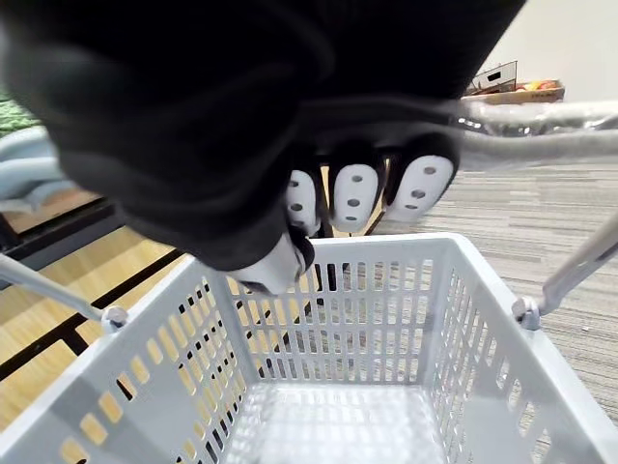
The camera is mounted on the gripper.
Which of the spot at pixel (486, 314) and the spot at pixel (26, 77) is at the front, depth-wise?

The spot at pixel (26, 77)

Is it the spot at pixel (199, 380) or the spot at pixel (380, 312) that's farther from the camera?

The spot at pixel (380, 312)

Which one's nearer, the spot at pixel (59, 41) or the spot at pixel (286, 208)?

The spot at pixel (59, 41)

How far away does the spot at pixel (368, 168) sit from the point where this was shot?

78 millimeters

Estimate the distance that separates the spot at pixel (199, 380) and the spot at pixel (380, 312).

195 millimeters

